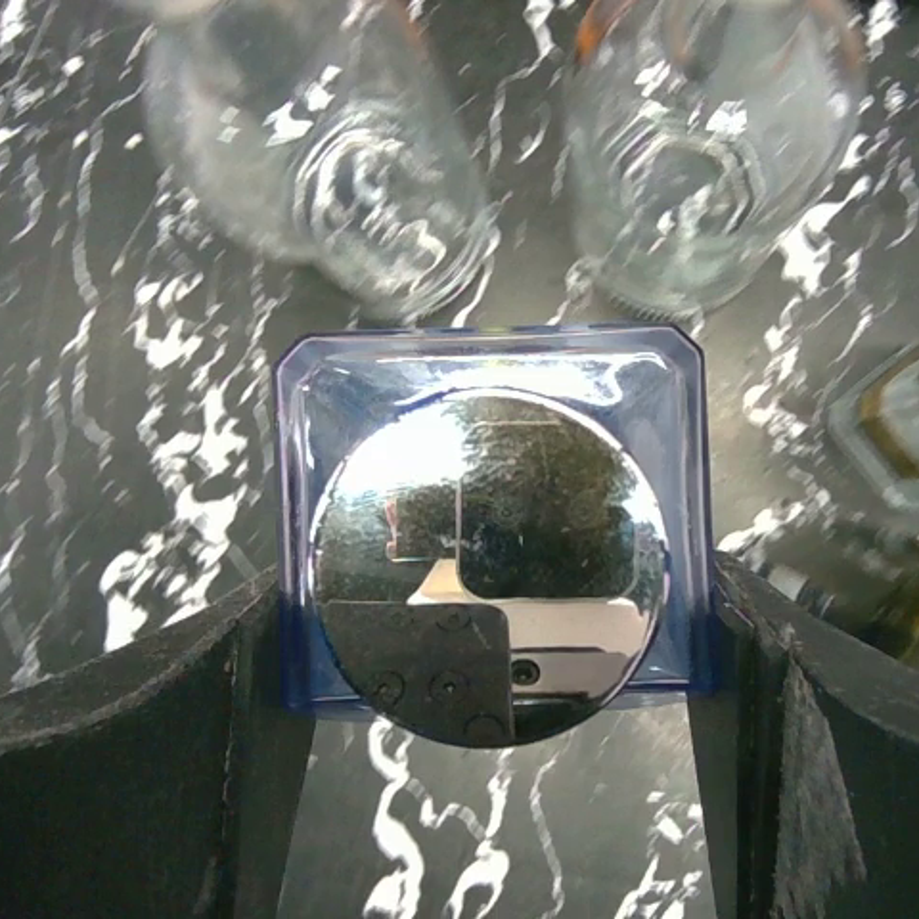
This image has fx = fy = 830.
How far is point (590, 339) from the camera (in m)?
0.120
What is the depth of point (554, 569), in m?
0.110
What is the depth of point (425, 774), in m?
0.389
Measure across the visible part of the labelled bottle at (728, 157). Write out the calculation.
Physical span ≈ 8.5 cm
Opposite edges: (569, 157), (841, 157)
Apparent span = 841 − 569 = 272 px
